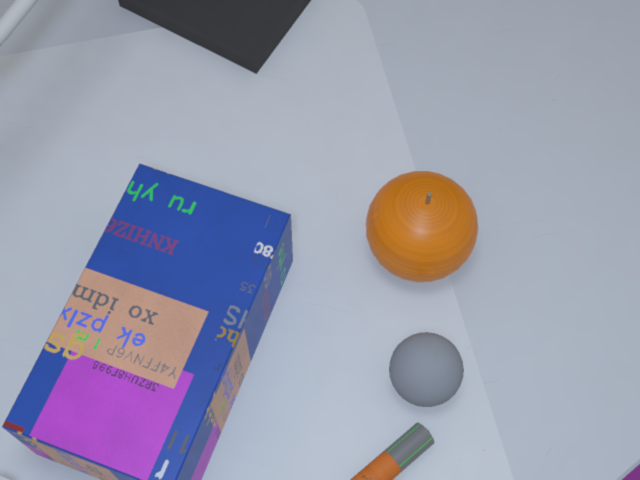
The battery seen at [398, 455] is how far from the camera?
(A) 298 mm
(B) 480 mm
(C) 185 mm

(B)

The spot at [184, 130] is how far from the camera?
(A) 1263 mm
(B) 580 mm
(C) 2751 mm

(B)

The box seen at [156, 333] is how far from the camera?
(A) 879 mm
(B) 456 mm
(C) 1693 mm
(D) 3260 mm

(B)

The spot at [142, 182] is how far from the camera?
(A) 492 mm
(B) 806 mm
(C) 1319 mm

(A)

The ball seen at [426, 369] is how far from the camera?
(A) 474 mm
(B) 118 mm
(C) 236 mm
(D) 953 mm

(A)

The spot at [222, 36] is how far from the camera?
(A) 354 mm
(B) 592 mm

(B)

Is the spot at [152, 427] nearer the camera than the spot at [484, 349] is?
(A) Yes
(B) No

(A)

